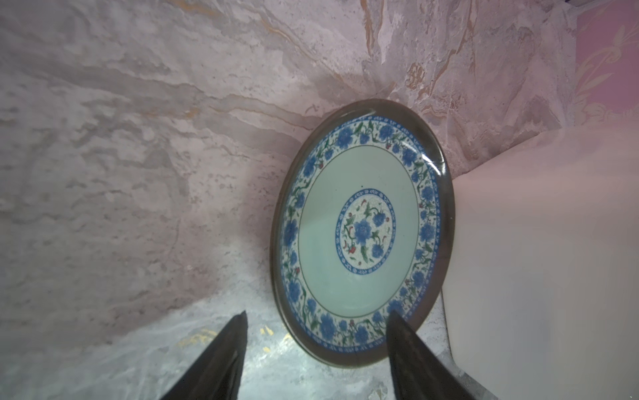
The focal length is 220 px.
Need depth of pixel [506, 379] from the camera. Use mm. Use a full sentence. The range from the camera to pixel [506, 379] is 179mm.
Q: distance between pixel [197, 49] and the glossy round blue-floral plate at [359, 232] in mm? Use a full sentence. A string stretched from pixel [197, 49] to the glossy round blue-floral plate at [359, 232] would measure 127mm.
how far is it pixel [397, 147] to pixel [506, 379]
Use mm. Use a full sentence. The 3D distance between pixel [397, 147] and pixel [506, 379] comes to 196mm.
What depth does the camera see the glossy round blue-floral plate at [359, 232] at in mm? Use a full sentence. Seen from the camera, the glossy round blue-floral plate at [359, 232] lies at a depth of 151mm.
